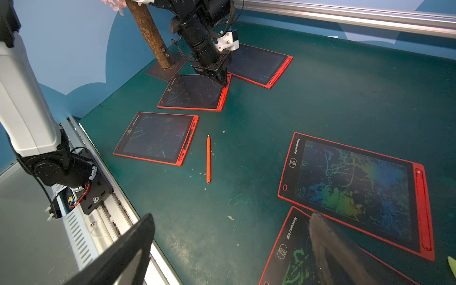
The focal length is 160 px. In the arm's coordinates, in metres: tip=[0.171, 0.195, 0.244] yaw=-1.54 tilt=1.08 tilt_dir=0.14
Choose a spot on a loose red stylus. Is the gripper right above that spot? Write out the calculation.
Loose red stylus: pixel (208, 159)
Spot straight below the gripper: (255, 243)
Offset right in the picture ≈ -0.097 m
Offset up in the picture ≈ 0.159 m
Picture right, in the arm's axes = (cos(yaw), sin(yaw)) = (cos(-1.54), sin(-1.54)) = (0.031, -1.000)
Picture up, in the arm's axes = (-sin(yaw), cos(yaw)) = (1.000, 0.031)
Move = offset right × picture right + offset up × picture up = -0.097 × (0.031, -1.000) + 0.159 × (1.000, 0.031) = (0.156, 0.102) m
Target = tip + move = (0.171, 0.195) + (0.156, 0.102) = (0.327, 0.297) m
Distance to move = √(0.156² + 0.102²) = 0.186 m
Lined up (within 0.02 m)? 0.186 ≥ 0.02, so no
